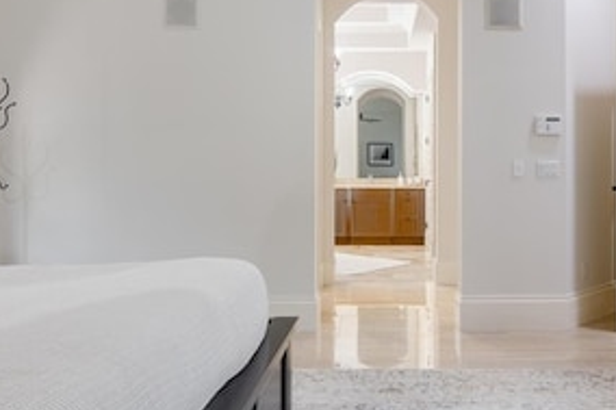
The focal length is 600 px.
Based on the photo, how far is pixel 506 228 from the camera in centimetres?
395

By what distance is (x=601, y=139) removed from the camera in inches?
162

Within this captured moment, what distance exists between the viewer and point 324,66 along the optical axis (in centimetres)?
548

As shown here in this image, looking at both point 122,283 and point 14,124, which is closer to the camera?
point 122,283

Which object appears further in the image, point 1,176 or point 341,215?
point 341,215

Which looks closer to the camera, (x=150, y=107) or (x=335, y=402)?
(x=335, y=402)

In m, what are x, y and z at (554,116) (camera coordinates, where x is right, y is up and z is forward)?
(1.65, 0.60, 3.85)

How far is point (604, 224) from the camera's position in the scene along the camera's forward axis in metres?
4.18

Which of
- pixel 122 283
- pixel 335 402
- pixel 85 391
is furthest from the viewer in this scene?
pixel 335 402

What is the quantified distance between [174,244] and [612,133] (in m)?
3.18

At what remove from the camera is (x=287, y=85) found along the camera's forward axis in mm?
3985

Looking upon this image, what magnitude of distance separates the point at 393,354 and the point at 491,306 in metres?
0.85

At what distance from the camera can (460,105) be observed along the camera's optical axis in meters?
3.91

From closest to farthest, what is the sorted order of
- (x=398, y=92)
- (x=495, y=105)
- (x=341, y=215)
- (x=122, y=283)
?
(x=122, y=283)
(x=495, y=105)
(x=341, y=215)
(x=398, y=92)

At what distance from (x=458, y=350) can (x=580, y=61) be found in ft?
6.92

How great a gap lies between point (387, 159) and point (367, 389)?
8192 millimetres

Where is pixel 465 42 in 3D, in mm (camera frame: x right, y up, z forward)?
(1064, 1096, 3890)

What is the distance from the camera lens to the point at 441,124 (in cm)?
554

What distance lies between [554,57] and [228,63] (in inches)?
85.4

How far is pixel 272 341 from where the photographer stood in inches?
85.8

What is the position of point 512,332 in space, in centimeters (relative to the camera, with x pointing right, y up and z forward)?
(135, -82, 392)

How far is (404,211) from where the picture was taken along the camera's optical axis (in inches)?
323

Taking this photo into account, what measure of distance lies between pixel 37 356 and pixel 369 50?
916cm
